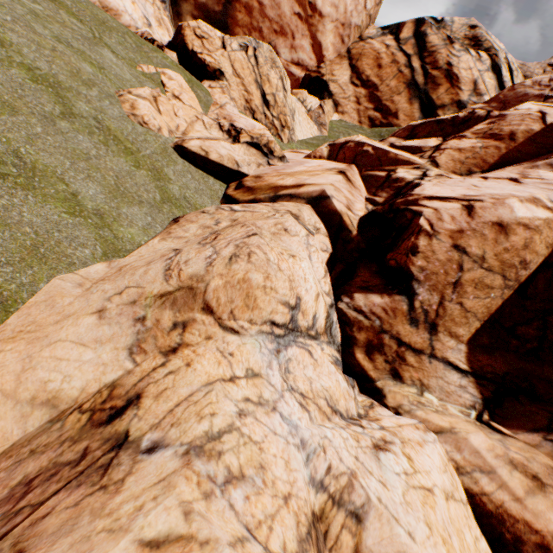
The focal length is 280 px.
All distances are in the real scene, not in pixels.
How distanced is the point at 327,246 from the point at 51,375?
7.88 metres

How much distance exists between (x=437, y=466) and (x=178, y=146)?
12.2m

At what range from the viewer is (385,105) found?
28.1 meters

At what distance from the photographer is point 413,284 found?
718cm

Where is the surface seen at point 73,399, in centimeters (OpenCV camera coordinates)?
(-337, 204, 458)

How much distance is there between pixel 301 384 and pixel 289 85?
23104 millimetres

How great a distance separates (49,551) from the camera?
210 cm

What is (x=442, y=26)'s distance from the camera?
32.8 m

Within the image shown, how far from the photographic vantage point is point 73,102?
8750 millimetres

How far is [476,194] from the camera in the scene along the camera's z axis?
8250mm

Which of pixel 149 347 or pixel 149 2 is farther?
pixel 149 2

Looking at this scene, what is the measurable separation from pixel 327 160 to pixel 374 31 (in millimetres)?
26443

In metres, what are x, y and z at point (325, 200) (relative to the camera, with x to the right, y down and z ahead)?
(1.79, -2.81, 10.16)

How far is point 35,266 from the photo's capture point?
19.6 ft

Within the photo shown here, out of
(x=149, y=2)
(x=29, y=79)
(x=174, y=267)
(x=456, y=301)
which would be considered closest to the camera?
(x=174, y=267)

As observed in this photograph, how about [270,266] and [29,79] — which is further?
[29,79]

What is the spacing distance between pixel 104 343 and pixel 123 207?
462 cm

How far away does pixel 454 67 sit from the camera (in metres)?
27.8

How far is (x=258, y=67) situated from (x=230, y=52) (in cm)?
197

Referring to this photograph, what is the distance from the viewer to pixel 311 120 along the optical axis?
2448 cm

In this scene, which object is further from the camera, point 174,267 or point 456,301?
point 456,301

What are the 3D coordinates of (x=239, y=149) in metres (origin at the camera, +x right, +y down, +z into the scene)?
(-1.70, -5.89, 12.79)

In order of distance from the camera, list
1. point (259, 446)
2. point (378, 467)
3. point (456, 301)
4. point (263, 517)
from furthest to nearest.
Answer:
point (456, 301), point (378, 467), point (259, 446), point (263, 517)
